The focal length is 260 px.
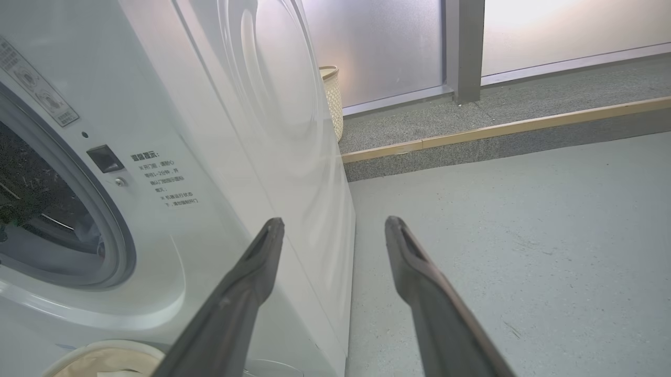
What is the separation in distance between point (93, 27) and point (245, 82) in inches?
4.51

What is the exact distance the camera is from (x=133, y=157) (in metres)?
0.172

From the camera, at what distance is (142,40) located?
133 mm

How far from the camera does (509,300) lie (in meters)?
0.470

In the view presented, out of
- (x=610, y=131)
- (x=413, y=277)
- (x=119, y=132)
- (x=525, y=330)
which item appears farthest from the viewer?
(x=610, y=131)

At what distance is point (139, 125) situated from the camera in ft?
0.520

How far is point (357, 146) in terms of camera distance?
0.822 meters

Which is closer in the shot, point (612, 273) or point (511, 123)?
point (612, 273)

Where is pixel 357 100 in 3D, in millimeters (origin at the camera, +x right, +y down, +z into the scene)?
(95, -339, 1020)

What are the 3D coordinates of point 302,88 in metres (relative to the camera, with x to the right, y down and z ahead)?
(-0.048, -0.149, 0.393)

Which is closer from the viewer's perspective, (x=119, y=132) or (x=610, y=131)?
(x=119, y=132)

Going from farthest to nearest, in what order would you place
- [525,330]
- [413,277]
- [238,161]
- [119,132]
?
[525,330] > [238,161] > [119,132] > [413,277]

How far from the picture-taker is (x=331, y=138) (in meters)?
0.543

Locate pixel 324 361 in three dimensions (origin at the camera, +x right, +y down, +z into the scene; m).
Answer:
(-0.014, 0.247, 0.356)

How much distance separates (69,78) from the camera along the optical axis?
148 millimetres

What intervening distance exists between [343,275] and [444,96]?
763 millimetres

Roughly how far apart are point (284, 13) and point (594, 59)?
3.591 feet

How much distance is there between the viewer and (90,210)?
22.9cm

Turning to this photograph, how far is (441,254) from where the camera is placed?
0.577 metres

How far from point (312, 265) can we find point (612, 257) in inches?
22.95

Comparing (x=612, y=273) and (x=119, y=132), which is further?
(x=612, y=273)

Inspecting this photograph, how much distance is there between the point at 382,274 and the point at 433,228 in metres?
0.182

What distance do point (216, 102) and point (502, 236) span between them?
0.631 m
